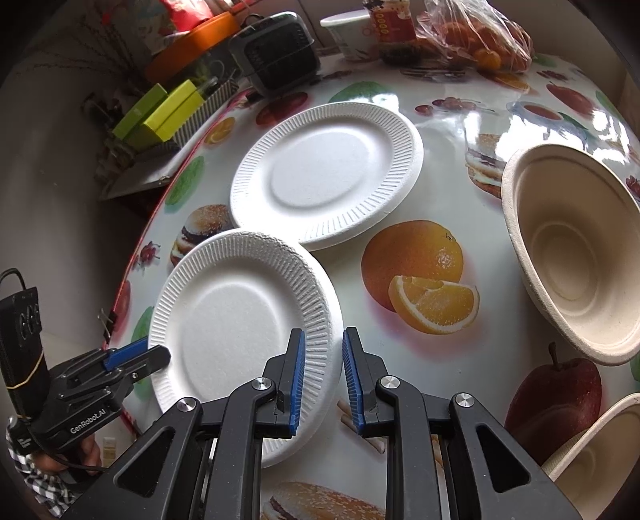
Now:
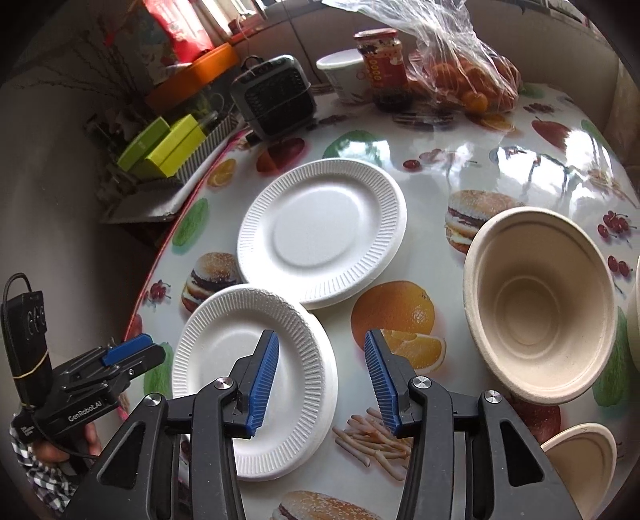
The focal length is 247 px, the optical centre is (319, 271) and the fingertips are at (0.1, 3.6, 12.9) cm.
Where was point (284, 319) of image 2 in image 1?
[282, 266]
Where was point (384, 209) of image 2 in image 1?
[397, 147]
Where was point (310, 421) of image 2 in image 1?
[312, 393]
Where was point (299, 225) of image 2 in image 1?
[300, 167]
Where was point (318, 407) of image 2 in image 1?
[322, 374]
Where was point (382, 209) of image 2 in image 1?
[395, 147]
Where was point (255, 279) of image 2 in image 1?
[249, 224]
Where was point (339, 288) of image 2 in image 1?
[345, 225]
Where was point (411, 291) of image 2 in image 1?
[433, 231]
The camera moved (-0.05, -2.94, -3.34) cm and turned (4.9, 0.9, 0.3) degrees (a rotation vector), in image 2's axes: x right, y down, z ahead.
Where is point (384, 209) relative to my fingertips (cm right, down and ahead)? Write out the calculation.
In image 1: (397, 147)
Lens distortion: too large to triangulate
Depth by eye ≈ 21.2 cm
Right of the camera ≈ 5.9 cm
Down from the camera ≈ -5.6 cm
From the fingertips = (right, down, depth) − fingertips = (5.9, -5.6, 21.2) − (0.1, 3.6, 12.9) = (5.8, -9.2, 8.3) cm
Between the fingers? no
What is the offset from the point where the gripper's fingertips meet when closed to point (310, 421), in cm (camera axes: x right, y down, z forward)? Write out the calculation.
In image 1: (312, 393)
Lens distortion: too large to triangulate
Depth by eye ≈ 15.4 cm
Right of the camera ≈ -0.7 cm
Down from the camera ≈ 10.8 cm
From the fingertips = (right, down, depth) − fingertips = (-0.7, 10.8, 15.4) − (0.1, 3.6, 12.9) = (-0.8, 7.2, 2.5) cm
Between the fingers? no
